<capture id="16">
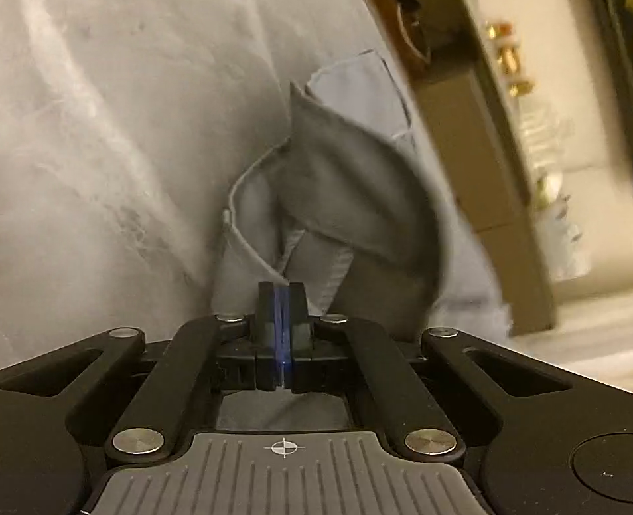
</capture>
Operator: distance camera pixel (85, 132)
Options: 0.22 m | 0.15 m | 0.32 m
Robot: 0.15 m
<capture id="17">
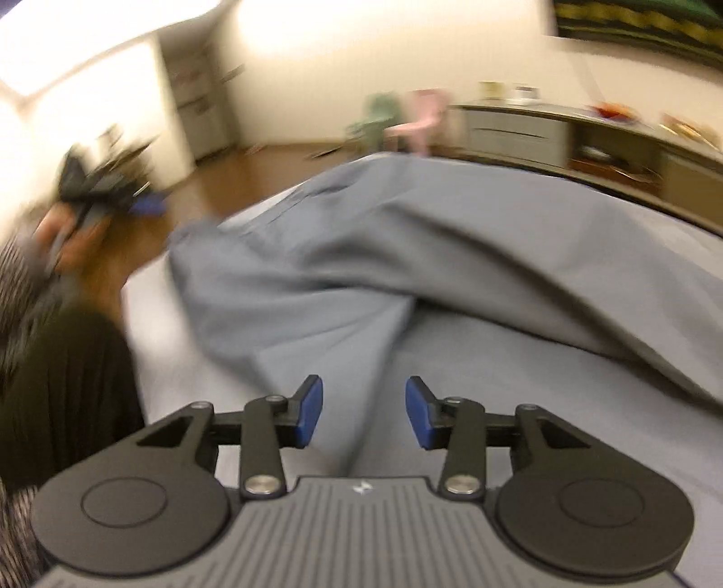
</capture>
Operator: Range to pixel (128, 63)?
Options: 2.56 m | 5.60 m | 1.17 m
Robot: 2.56 m
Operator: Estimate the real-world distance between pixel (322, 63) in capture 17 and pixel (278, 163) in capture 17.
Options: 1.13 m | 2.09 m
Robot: 1.13 m
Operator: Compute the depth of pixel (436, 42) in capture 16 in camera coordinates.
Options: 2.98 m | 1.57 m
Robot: 1.57 m
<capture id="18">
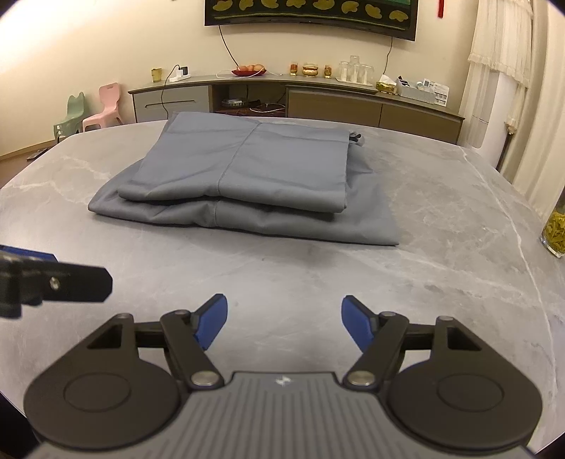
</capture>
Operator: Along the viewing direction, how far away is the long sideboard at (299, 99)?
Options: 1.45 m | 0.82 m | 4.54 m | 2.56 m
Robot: 1.45 m
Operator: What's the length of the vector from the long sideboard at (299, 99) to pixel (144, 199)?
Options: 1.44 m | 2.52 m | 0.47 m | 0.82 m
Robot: 1.44 m
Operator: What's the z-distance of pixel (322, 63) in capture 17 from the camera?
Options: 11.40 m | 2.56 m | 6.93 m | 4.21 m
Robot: 2.56 m
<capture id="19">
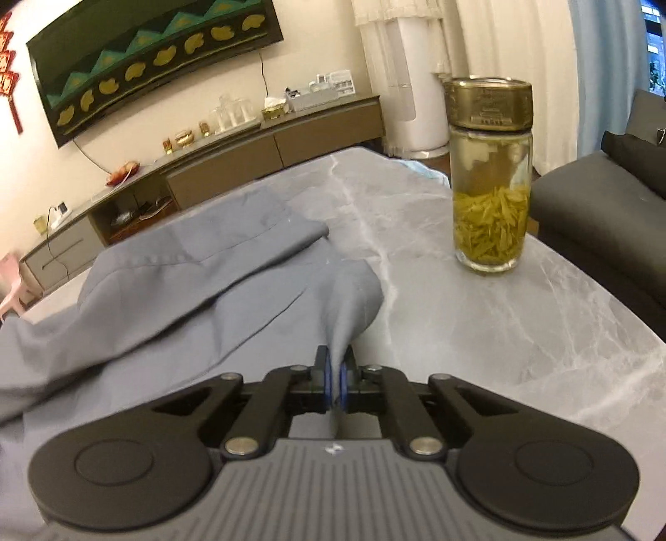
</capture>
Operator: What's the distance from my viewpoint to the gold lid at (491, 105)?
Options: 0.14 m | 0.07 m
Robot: 0.14 m
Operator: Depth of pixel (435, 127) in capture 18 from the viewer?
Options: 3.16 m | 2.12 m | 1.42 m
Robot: 1.42 m
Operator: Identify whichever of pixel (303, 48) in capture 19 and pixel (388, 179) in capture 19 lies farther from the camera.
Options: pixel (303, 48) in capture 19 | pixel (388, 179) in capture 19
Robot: pixel (303, 48) in capture 19
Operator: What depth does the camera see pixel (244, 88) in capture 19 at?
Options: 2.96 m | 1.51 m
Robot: 1.51 m
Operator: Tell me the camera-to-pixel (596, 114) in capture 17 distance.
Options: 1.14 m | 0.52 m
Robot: 1.14 m
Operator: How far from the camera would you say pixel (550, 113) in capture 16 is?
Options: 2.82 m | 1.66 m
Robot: 1.66 m
